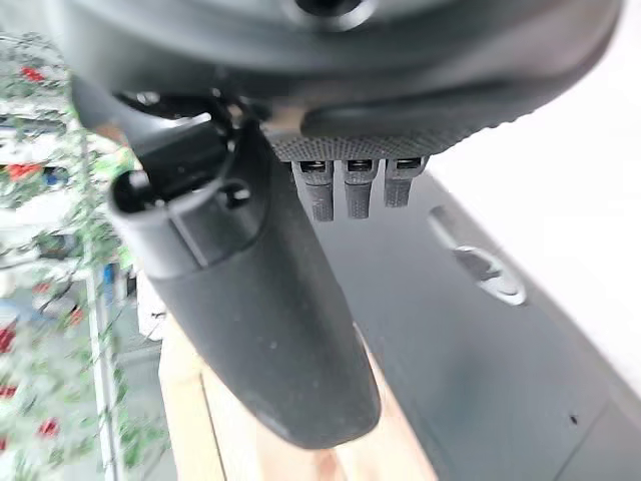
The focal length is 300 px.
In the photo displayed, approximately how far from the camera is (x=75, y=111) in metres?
0.052

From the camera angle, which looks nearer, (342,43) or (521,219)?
(342,43)

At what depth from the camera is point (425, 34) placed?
4.0cm

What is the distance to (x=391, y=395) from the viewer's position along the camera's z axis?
1.046 feet

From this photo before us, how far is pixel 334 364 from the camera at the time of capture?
8.1 centimetres

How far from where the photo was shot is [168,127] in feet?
0.168

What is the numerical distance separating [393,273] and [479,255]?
238 mm

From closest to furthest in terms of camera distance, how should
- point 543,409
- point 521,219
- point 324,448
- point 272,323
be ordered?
point 272,323 → point 324,448 → point 543,409 → point 521,219

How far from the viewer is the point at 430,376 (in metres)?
0.352

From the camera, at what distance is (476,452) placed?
0.308 m

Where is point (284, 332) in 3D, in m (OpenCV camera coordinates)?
(-0.008, 0.019, 0.069)

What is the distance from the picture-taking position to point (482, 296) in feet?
1.626

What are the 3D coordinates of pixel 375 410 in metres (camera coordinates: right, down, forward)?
(0.020, 0.055, 0.103)

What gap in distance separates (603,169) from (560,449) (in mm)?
395

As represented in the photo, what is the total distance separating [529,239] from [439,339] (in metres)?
0.285

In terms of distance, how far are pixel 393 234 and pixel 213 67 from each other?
0.502 meters

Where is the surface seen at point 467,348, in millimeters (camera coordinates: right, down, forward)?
(200, 131, 402)

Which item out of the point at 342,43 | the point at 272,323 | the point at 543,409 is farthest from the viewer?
the point at 543,409

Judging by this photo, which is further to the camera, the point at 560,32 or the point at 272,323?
the point at 272,323

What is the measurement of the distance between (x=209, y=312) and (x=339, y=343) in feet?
0.121

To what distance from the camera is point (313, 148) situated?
7.4cm

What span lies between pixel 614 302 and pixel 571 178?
19.8 centimetres
